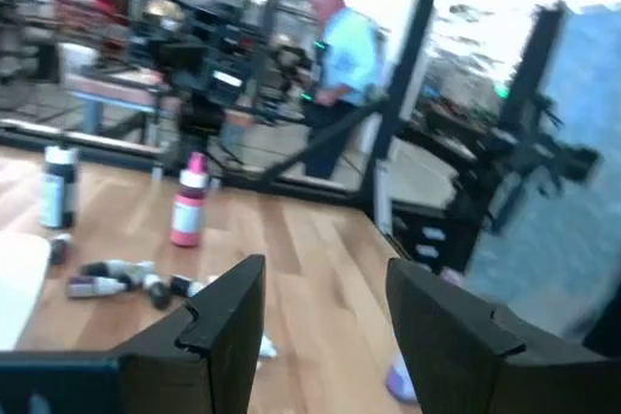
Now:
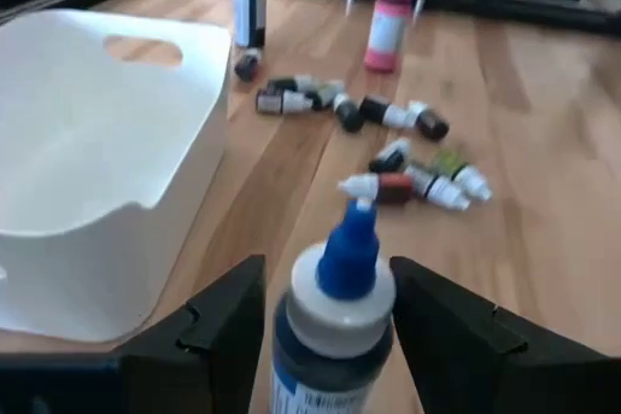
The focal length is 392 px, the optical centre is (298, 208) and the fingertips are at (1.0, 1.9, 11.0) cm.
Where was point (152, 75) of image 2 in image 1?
out of view
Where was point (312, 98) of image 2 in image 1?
[124, 281]
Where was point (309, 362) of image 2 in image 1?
out of view
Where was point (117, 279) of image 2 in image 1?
out of view
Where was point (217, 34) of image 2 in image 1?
[31, 243]
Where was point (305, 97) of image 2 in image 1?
[117, 281]
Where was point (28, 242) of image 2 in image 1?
out of view
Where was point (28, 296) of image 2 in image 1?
out of view
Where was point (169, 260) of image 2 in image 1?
out of view
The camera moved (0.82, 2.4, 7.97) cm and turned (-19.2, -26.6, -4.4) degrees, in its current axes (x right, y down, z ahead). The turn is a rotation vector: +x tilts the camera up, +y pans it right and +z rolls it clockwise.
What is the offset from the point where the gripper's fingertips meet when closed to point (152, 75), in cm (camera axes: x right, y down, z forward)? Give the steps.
In image 1: out of view, so can't triangulate
Estimated depth ~ 28.5 cm
Right of the camera ~ -10.7 cm
Down from the camera ~ -9.8 cm
Offset = (right, down, depth) - fingertips = (-10.7, -9.8, 28.5) - (1.0, 1.9, 11.0) = (-11.7, -11.7, 17.5) cm
If I closed now, would that point be between the fingertips? no
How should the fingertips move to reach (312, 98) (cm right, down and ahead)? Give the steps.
In image 1: (124, 281)
Lens distortion: small
With the camera's turn undone = (124, 281) rotated by (19.2, 26.6, 4.4) degrees = (318, 140)
Parallax in y = 140 - 98 = 42 px
Pixels from centre = 140 - 208 = -68 px
Depth = (focal length * move down - pixels from centre * move ahead) / parallax = (392 * 2.4 - (-68) * 7.97) / 42 = (940.8 - (-541.96)) / 42 = 1482.76 / 42 = 35.3 cm
Right of the camera = (x - centre x) * depth / focal length = (312 - 298) * 35.3 / 392 = 1.3 cm
Down from the camera = (y - centre y) * depth / focal length = (98 - 208) * 35.3 / 392 = -9.9 cm
Offset = (right, down, depth) - fingertips = (1.3, -9.9, 35.3) - (1.0, 1.9, 11.0) = (0.3, -11.8, 24.3) cm
If I closed now, would that point be between the fingertips? no
